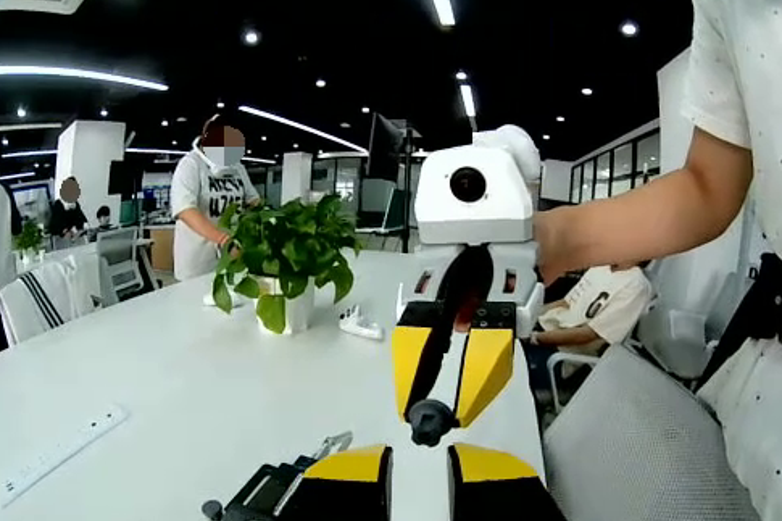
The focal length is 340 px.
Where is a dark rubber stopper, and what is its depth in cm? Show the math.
Pixel: (428, 423)
Edges: (411, 438), (447, 405)
Apparent size = √((447 - 411)² + (438 - 405)²) = 49 px
Actual size ≈ 2.0 cm
Depth = focal length · actual size / apparent size = 340 · 2.0 / 49 = 13.9 cm
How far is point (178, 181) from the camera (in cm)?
118.6
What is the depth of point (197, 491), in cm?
27.4
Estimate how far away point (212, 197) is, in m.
1.316
